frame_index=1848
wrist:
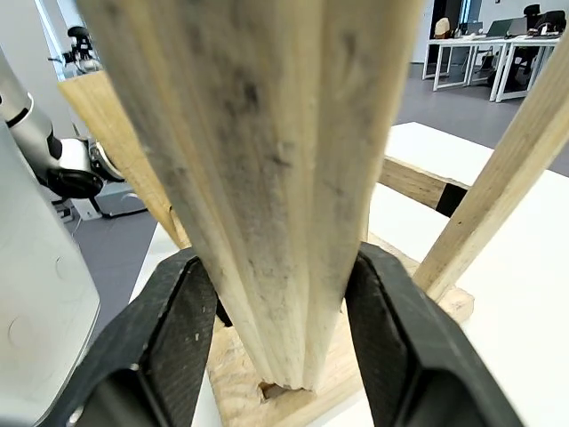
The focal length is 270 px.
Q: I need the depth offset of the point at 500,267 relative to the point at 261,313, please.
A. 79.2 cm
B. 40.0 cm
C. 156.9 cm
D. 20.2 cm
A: D
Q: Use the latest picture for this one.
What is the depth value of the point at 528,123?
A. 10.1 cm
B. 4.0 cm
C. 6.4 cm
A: A
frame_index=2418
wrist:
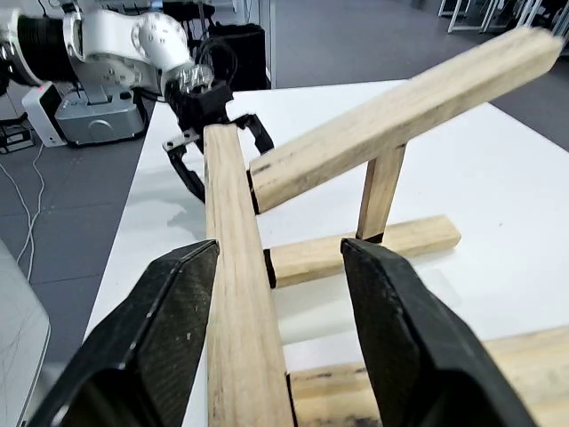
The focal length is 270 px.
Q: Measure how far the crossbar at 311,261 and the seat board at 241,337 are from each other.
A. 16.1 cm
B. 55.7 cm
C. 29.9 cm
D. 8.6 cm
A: A
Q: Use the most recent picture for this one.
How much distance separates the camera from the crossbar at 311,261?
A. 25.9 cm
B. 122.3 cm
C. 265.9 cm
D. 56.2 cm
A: A
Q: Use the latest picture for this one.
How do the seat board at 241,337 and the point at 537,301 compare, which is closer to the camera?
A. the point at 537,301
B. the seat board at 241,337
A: B
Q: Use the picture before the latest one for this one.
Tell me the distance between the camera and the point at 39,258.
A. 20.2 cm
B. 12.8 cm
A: A
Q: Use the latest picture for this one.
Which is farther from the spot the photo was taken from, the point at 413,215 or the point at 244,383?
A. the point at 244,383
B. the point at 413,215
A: B
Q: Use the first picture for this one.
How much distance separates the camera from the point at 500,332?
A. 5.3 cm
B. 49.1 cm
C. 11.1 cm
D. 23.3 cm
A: D
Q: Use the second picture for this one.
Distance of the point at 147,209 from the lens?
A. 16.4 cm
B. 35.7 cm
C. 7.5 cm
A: B
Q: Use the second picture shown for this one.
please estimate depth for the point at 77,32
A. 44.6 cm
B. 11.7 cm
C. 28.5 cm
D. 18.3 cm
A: C
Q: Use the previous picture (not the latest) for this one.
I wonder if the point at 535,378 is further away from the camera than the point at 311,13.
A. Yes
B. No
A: A
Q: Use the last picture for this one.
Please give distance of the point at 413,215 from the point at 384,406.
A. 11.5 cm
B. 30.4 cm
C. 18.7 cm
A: B
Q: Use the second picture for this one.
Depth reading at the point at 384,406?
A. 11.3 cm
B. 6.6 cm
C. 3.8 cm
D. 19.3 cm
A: B
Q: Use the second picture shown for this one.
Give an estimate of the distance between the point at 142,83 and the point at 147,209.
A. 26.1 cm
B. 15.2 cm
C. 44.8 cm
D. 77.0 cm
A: B
